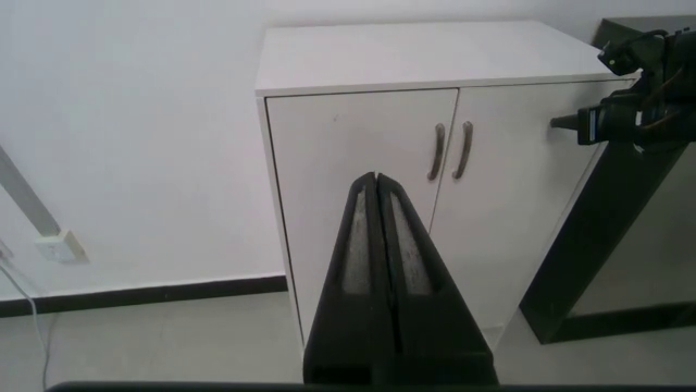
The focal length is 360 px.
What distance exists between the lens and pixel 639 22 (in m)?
0.67

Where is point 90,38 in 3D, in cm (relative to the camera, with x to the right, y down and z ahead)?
(-44.2, -27.8, 61.7)

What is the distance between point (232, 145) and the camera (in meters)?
0.78

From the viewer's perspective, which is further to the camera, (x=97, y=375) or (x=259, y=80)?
(x=97, y=375)

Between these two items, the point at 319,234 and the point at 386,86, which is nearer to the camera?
the point at 386,86

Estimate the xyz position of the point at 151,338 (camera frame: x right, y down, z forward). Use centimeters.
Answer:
(-54.8, 38.9, 100.2)

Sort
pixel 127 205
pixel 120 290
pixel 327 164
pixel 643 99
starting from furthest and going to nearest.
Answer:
pixel 120 290 → pixel 127 205 → pixel 327 164 → pixel 643 99

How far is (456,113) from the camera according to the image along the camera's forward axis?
0.48 m

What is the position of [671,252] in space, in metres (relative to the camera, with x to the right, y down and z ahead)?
(0.727, 0.118, 0.797)

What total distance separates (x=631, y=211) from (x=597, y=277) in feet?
0.63

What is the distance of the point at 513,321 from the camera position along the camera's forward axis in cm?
105.1

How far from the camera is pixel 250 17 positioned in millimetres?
629

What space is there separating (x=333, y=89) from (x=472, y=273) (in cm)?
49.1

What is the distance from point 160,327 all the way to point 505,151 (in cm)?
101.1

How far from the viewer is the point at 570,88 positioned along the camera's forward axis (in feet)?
1.58

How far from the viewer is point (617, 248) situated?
721 mm

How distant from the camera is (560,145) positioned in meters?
0.54

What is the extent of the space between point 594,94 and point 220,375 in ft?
3.30

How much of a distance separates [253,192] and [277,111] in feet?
1.52

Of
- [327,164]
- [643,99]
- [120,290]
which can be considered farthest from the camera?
[120,290]

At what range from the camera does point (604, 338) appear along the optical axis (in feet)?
3.41

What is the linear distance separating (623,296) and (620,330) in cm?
24.5
